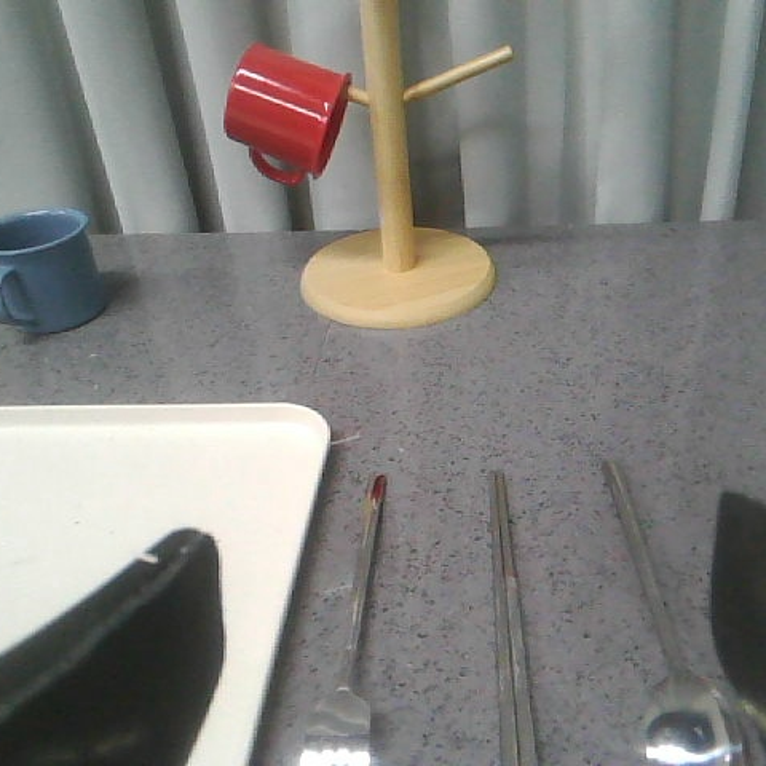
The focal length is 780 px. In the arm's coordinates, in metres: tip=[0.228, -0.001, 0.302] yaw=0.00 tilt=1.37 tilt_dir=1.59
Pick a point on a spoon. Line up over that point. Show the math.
Spoon: pixel (693, 726)
Spot straight below the gripper: below the image
Error right in the image ~ 0.068 m
Error up in the image ~ 0.098 m
Image right, in the arm's axes = (cos(yaw), sin(yaw)) = (cos(0.00), sin(0.00)) = (1.000, 0.000)
Image up, in the arm's axes = (-sin(yaw), cos(yaw)) = (0.000, 1.000)
Move = error right * image right + error up * image up = 0.068 * (1.000, 0.000) + 0.098 * (0.000, 1.000) = (0.068, 0.098) m
Target = tip + move = (0.228, -0.001) + (0.068, 0.098) = (0.296, 0.097) m
Distance to move = sqrt(0.068**2 + 0.098**2) = 0.119 m
Lined up before moving (within 0.02 m)? 0.119 >= 0.02, so no
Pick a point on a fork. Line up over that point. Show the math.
Fork: pixel (339, 722)
Spot straight below the gripper: below the image
Error right in the image ~ -0.066 m
Error up in the image ~ 0.103 m
Image right, in the arm's axes = (cos(yaw), sin(yaw)) = (cos(0.00), sin(0.00)) = (1.000, 0.000)
Image up, in the arm's axes = (-sin(yaw), cos(yaw)) = (0.000, 1.000)
Move = error right * image right + error up * image up = -0.066 * (1.000, 0.000) + 0.103 * (0.000, 1.000) = (-0.066, 0.103) m
Target = tip + move = (0.228, -0.001) + (-0.066, 0.103) = (0.162, 0.102) m
Distance to move = sqrt((-0.066)**2 + 0.103**2) = 0.122 m
Lined up before moving (within 0.02 m)? 0.122 >= 0.02, so no
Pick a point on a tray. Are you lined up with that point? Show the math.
Tray: pixel (63, 490)
Spot straight below the gripper: below the image
Error right in the image ~ -0.227 m
Error up in the image ~ 0.235 m
Image right, in the arm's axes = (cos(yaw), sin(yaw)) = (cos(0.00), sin(0.00)) = (1.000, 0.000)
Image up, in the arm's axes = (-sin(yaw), cos(yaw)) = (0.000, 1.000)
Move = error right * image right + error up * image up = -0.227 * (1.000, 0.000) + 0.235 * (0.000, 1.000) = (-0.227, 0.235) m
Target = tip + move = (0.228, -0.001) + (-0.227, 0.235) = (0.001, 0.234) m
Distance to move = sqrt((-0.227)**2 + 0.235**2) = 0.327 m
Lined up (within 0.02 m)? 0.327 >= 0.02, so no
